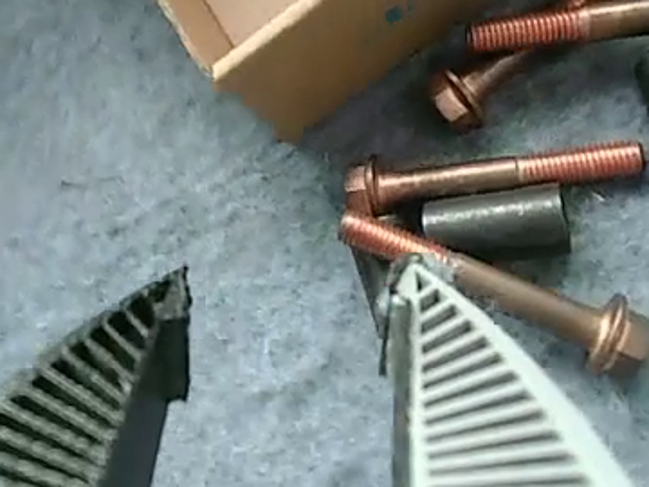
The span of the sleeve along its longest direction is 3 centimetres.
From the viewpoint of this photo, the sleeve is 20 centimetres away.
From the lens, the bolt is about 20 centimetres away.
